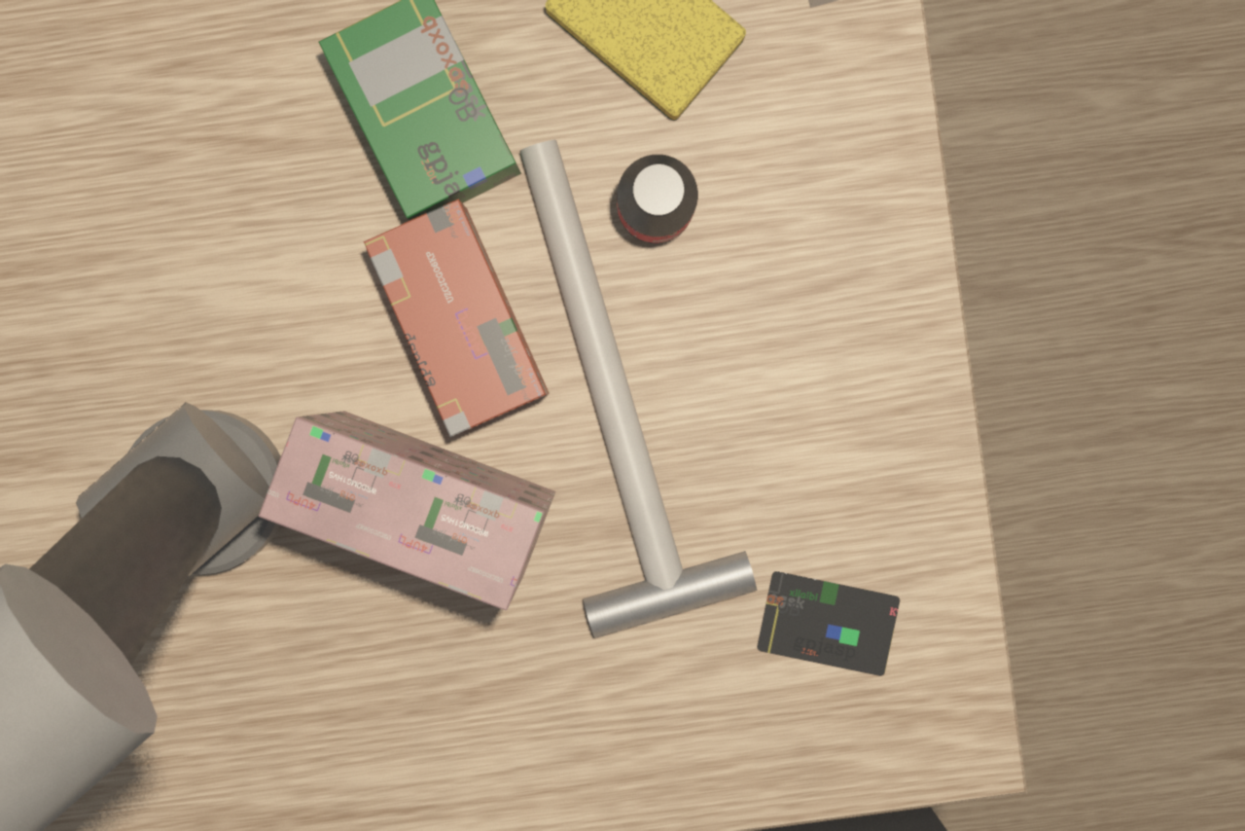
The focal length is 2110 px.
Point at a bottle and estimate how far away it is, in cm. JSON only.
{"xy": [657, 198], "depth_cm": 125.9}
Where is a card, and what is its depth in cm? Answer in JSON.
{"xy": [828, 623], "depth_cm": 138.3}
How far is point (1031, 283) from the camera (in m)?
2.194
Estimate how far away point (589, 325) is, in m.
1.354
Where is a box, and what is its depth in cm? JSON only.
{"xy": [456, 317], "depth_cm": 130.7}
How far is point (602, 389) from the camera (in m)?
1.356
